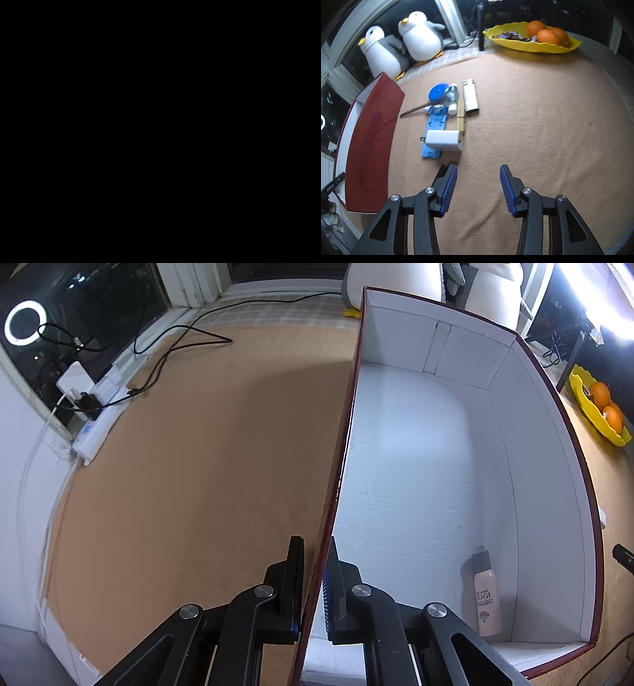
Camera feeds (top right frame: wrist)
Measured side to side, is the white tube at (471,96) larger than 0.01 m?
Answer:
Yep.
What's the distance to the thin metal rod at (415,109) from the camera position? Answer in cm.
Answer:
23.8 cm.
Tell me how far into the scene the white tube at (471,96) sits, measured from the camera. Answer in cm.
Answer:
20.9 cm.
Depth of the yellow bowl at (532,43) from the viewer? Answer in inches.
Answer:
7.4 in.
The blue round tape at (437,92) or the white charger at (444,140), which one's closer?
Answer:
The white charger.
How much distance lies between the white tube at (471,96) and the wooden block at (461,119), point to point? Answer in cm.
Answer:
5.1 cm.
